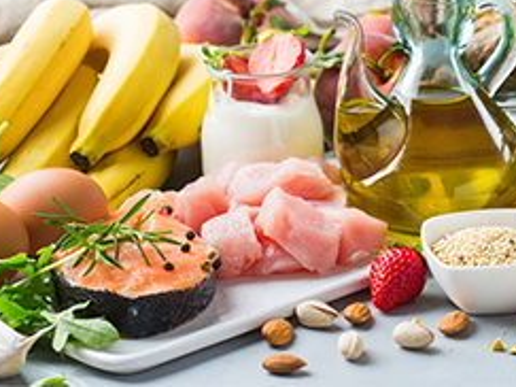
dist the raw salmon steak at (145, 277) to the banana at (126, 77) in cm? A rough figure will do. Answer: 26
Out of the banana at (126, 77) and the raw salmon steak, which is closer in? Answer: raw salmon steak
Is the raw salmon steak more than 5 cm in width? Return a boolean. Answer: true
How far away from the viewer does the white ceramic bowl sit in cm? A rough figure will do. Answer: 87
